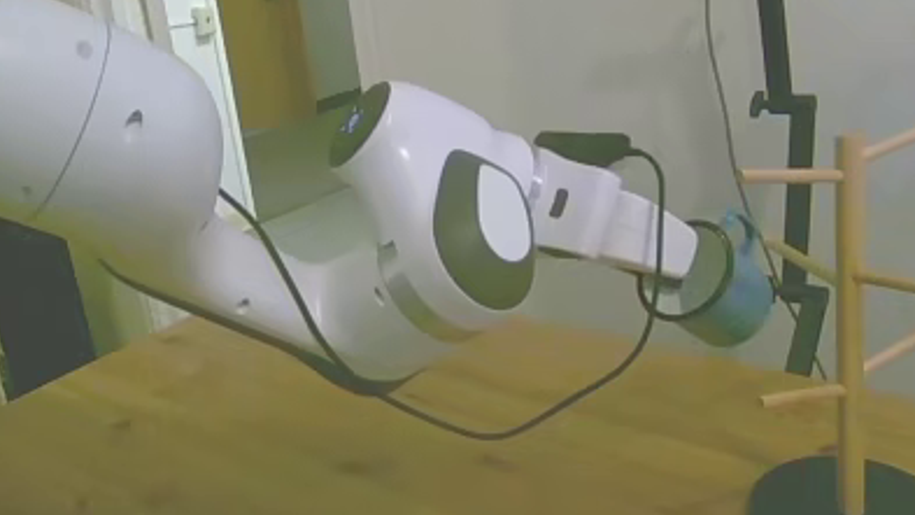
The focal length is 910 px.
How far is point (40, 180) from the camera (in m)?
0.448
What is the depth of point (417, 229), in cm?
57.8
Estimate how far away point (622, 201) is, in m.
0.638
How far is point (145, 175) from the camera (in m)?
0.472
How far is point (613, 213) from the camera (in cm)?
62.6
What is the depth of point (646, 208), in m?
0.635
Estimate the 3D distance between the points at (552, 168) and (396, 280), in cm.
15.6
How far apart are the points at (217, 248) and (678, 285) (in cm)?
39.9
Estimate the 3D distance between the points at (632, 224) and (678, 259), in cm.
4.7
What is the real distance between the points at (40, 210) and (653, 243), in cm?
39.6
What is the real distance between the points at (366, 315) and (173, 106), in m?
0.189
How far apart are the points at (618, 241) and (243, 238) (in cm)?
26.0
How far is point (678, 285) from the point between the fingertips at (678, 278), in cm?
1.2
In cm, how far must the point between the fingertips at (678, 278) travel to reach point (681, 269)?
15.2
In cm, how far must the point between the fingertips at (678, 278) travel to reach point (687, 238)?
15.3
